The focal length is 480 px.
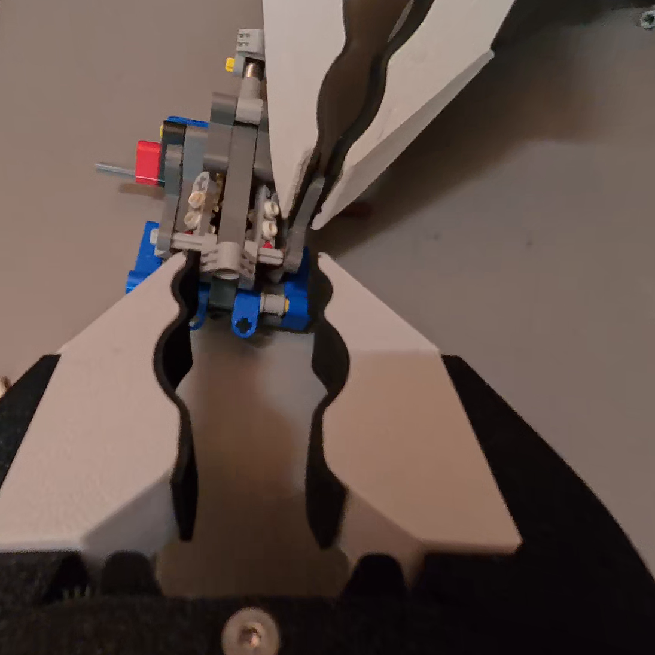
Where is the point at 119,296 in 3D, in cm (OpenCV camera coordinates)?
(-7.6, -1.1, 16.5)

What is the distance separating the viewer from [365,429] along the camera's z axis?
0.08 meters

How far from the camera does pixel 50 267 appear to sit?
16.4 centimetres

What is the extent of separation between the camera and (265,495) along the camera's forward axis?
0.15 m

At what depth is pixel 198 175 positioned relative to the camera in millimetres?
148

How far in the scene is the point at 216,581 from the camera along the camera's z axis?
5.59 inches

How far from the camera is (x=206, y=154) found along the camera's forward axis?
145mm

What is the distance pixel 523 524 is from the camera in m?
0.07

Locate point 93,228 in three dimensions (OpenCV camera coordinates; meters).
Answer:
(-0.090, -0.038, 0.171)

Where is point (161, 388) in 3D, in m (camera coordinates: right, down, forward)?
(-0.031, 0.011, 0.084)

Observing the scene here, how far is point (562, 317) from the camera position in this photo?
186mm

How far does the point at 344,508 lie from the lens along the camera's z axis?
72 mm

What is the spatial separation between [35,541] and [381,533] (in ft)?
0.15
